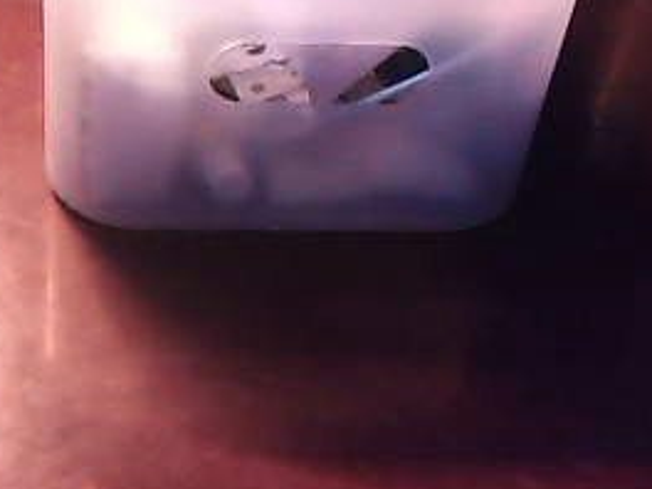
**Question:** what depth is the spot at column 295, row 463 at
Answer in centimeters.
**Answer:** About 27.6 cm.

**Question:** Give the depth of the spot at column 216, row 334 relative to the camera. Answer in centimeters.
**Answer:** Approximately 30.4 cm.

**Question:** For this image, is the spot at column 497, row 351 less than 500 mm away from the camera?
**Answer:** Yes.

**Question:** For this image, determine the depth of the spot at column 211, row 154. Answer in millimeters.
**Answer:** Around 314 mm.

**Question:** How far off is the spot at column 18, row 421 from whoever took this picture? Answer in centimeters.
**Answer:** 27.2 cm from the camera.

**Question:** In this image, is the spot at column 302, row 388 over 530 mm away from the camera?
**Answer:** No.

